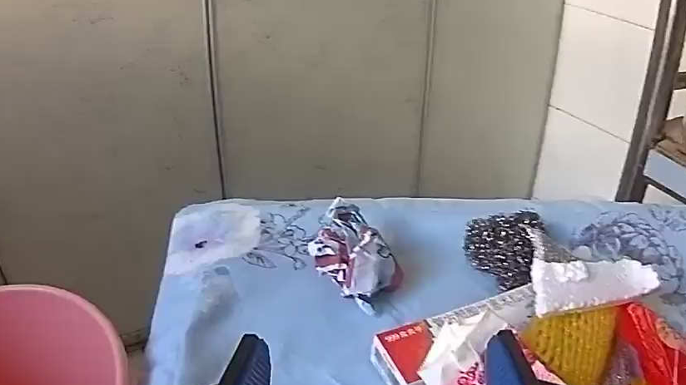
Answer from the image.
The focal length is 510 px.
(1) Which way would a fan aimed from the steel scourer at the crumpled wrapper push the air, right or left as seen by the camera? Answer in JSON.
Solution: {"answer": "left"}
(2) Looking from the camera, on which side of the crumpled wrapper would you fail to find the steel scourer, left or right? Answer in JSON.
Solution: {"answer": "left"}
